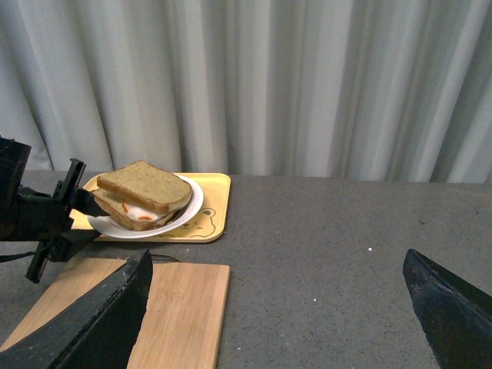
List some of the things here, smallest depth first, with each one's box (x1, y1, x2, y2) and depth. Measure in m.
1. wooden cutting board: [0, 258, 230, 369]; 0.360 m
2. sandwich: [92, 161, 192, 231]; 0.503 m
3. yellow tray: [71, 173, 231, 243]; 0.551 m
4. gray curtain: [0, 0, 492, 183]; 0.646 m

